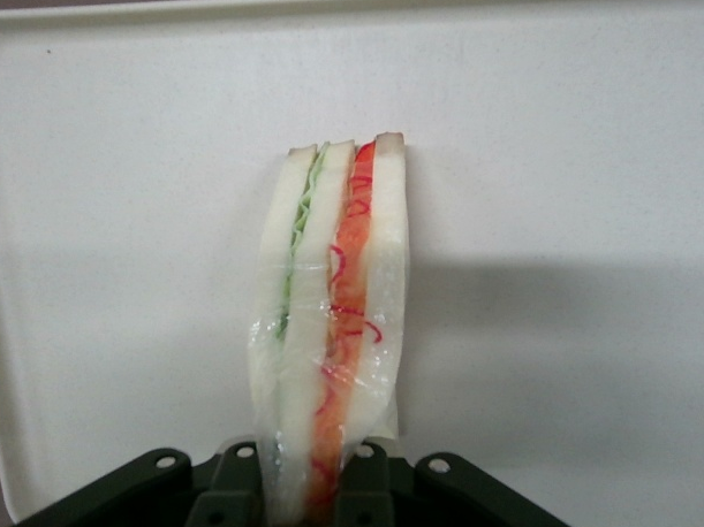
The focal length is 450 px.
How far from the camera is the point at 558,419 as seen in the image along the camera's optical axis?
207 millimetres

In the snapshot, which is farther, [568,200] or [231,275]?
[231,275]

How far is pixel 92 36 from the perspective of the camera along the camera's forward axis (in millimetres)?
197

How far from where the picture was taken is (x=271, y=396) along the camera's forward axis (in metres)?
0.121

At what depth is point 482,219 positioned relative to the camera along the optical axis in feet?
0.636

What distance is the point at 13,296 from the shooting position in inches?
8.77

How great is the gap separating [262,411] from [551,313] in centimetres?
13.9

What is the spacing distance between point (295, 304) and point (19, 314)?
0.176m

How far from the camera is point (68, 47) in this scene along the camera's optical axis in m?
0.198

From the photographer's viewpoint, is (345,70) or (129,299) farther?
(129,299)

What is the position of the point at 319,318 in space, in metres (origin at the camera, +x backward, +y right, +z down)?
(-0.131, -0.009, 0.016)

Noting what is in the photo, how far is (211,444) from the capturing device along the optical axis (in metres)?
0.228

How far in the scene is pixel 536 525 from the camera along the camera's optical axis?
8.8cm

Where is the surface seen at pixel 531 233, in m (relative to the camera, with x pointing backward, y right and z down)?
(-0.193, 0.078, -0.013)

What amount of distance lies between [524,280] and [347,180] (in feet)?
0.302

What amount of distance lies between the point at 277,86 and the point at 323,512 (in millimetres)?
163

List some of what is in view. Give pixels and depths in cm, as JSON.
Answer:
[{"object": "sandwich", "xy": [331, 326], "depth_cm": 13.0}]
